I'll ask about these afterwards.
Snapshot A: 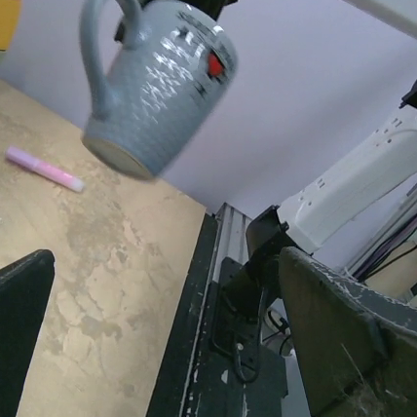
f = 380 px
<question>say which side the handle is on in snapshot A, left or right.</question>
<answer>Left.</answer>
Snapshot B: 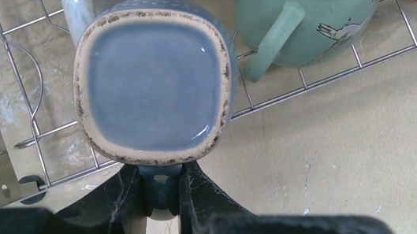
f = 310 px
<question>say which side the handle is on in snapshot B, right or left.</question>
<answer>Right.</answer>
